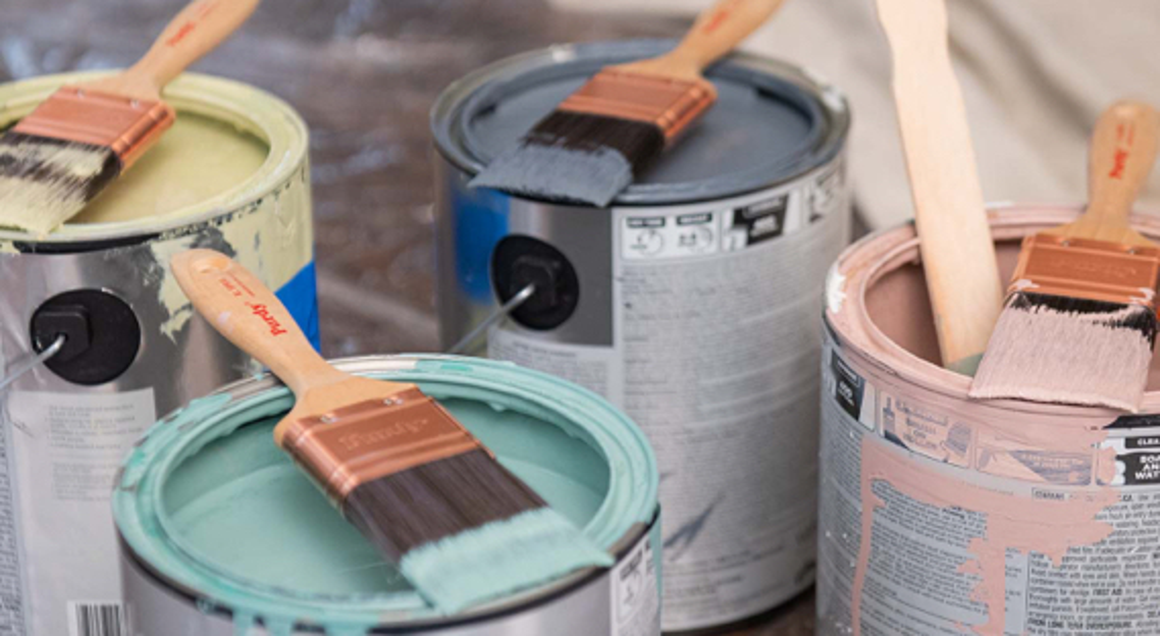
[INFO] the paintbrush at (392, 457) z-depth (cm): 72.8
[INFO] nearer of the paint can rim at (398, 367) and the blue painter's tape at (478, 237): paint can rim
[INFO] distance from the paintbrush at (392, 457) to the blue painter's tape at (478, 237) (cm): 24.7
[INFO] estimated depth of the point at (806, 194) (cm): 95.0
